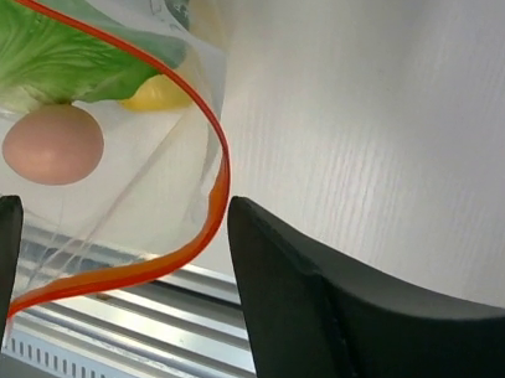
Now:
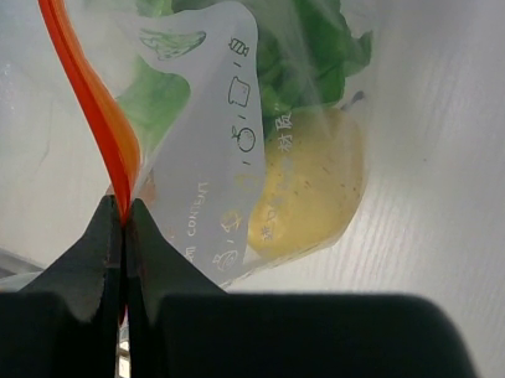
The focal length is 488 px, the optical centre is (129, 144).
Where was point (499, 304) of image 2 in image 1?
[458, 210]
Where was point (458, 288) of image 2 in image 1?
[419, 198]
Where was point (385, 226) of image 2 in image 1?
[345, 143]
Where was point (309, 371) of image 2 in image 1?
on the gripper
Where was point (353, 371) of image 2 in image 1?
on the gripper
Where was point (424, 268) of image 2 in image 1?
[386, 181]
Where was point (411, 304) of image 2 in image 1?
on the gripper
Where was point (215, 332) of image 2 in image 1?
on the gripper
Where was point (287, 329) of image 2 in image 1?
on the gripper
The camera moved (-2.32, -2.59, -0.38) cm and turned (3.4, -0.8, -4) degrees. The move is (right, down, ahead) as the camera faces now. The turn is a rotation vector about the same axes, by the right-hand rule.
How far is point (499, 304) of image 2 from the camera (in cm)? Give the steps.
In image 1: (458, 210)
Lens distortion: too large to triangulate
Depth by eye ≈ 29.8 cm
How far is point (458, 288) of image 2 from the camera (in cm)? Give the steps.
In image 1: (419, 198)
Lens distortion: too large to triangulate
Depth by eye ≈ 30.7 cm
